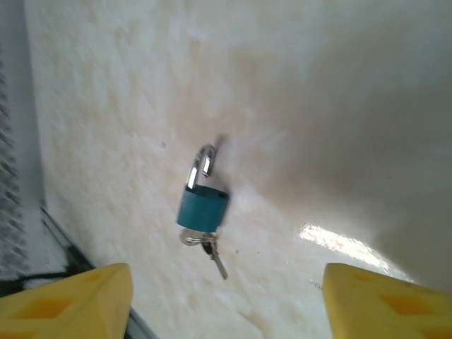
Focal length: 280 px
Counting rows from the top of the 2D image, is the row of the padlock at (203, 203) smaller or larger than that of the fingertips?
smaller
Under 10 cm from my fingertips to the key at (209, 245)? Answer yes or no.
yes
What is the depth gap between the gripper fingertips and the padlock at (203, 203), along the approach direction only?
59 mm
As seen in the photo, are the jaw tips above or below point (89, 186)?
below
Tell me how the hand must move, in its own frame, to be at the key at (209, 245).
11 mm left; 42 mm down; 65 mm forward
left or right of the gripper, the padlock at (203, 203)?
left
